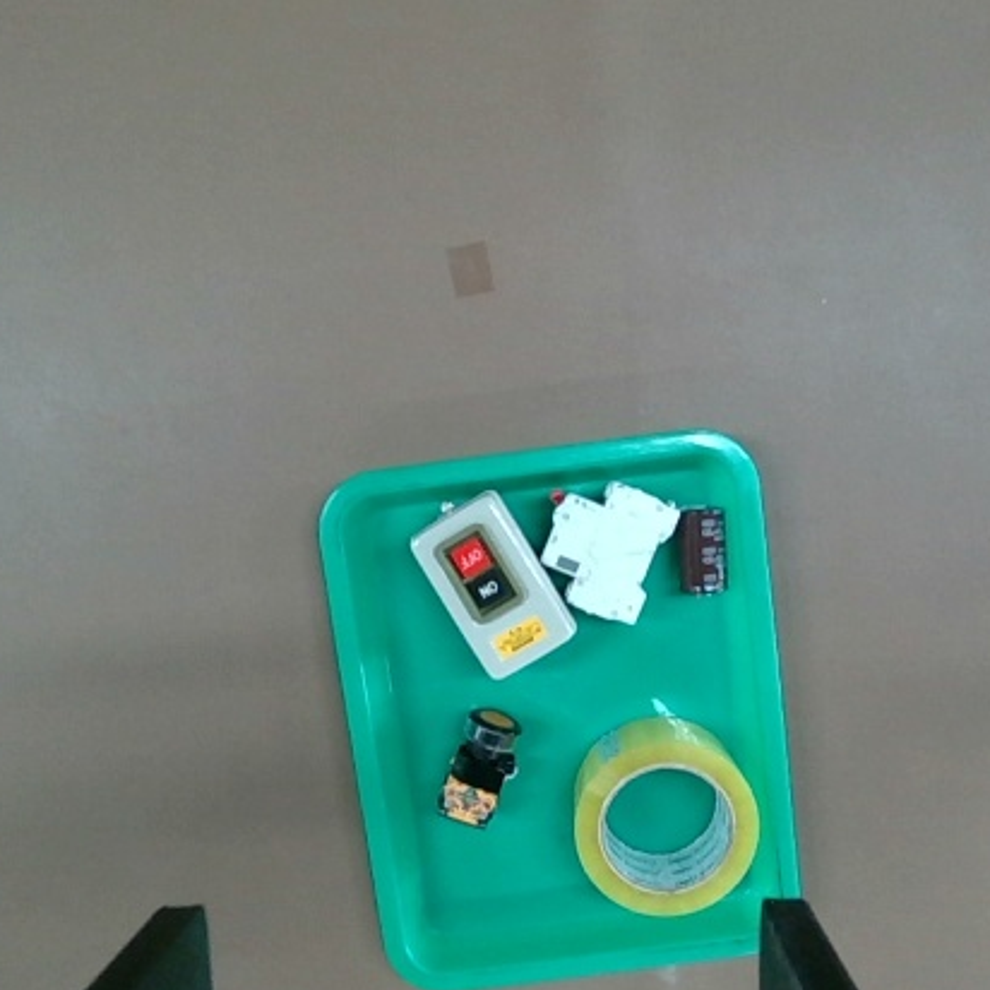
In a smallest-to-largest lineup, would putting the green tray near <484, 907> before the tape near <671, 883> be a mistake?
A: yes B: no
A

Suppose the image were accidentally flipped top-to-bottom. On which side of centre would the tape near <671, 883> then be, left or right?
A: right B: left
A

